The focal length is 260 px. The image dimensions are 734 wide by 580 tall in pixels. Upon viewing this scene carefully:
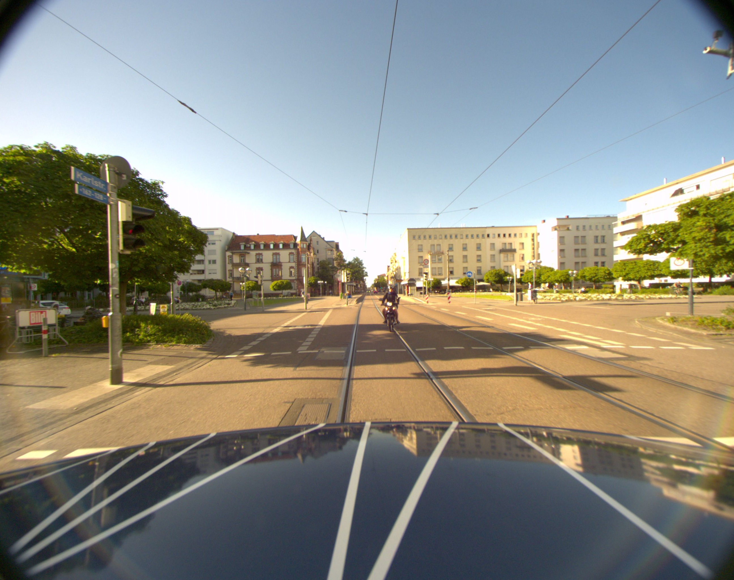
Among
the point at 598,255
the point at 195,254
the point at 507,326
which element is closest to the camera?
the point at 507,326

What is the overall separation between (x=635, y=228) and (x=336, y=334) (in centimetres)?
6638

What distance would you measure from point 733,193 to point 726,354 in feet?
20.8

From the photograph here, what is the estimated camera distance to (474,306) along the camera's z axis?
22.0 metres

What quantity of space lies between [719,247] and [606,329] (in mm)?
4284

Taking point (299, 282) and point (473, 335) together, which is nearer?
point (473, 335)

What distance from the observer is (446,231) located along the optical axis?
72158mm

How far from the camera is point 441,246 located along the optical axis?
238 ft

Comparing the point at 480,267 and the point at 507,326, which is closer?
the point at 507,326

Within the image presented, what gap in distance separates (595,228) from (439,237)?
37.5m

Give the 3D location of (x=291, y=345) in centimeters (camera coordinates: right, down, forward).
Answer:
(-245, 168, 824)

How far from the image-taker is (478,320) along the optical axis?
41.0ft

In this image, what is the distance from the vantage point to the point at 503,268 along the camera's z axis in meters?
71.5

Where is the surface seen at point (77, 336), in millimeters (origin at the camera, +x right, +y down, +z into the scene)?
(-9235, 1365, 8168)

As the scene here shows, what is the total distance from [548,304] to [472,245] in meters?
54.1

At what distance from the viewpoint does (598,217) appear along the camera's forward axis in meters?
64.4

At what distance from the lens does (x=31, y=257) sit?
7588mm

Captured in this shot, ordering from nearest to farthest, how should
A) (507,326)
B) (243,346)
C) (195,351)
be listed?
(195,351) < (243,346) < (507,326)

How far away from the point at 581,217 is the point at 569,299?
56.1m

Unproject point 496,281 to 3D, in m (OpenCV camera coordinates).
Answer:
(32.96, -2.97, 66.39)

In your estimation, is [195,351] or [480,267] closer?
[195,351]

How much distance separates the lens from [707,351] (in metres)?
6.47

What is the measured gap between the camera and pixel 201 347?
8026 mm
